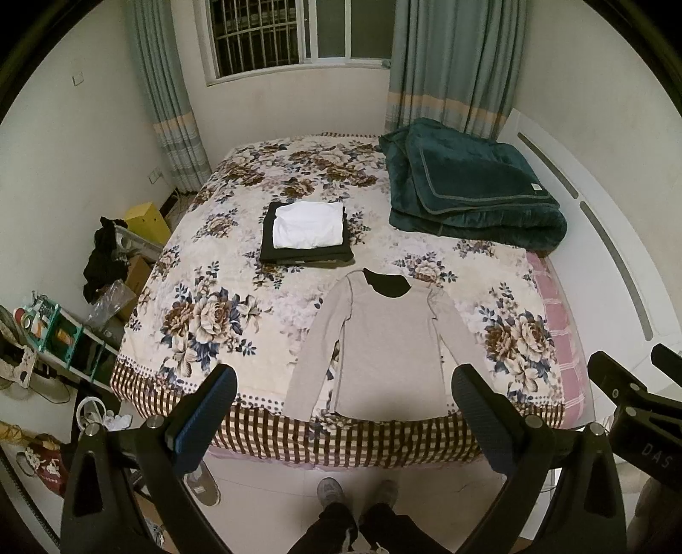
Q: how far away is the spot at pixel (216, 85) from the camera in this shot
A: 1.395 meters.
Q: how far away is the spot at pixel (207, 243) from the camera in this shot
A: 1.048 meters.
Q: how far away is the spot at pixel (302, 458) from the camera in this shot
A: 0.644 meters.
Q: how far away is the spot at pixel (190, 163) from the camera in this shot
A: 1.854 meters.
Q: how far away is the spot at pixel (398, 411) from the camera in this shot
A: 0.666 meters.
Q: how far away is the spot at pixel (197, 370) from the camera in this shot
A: 0.731 meters.
